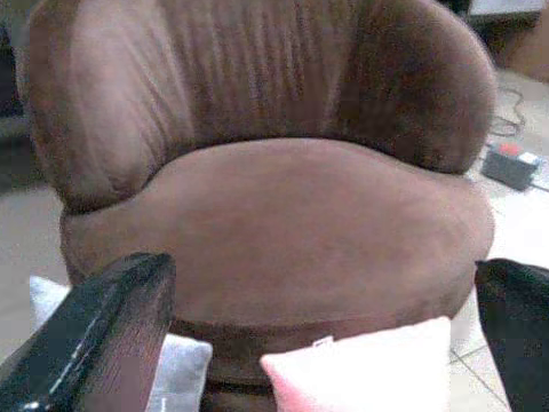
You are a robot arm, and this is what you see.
1. Which one's nearer, the spot at 472,216 or the spot at 478,275?
spot at 478,275
2. Which is farther out, the spot at 431,2 or the spot at 190,278?
spot at 431,2
3. the depth at the spot at 201,304 (mm)?
627
4. Could you estimate how far the spot at 323,296 is from the camera (mm)?
643
5. Please determine how far apart the spot at 472,216 and the spot at 453,243 are. In mm, please.
109
6. Depth estimate for the spot at 453,243, please. In mm, please.
756
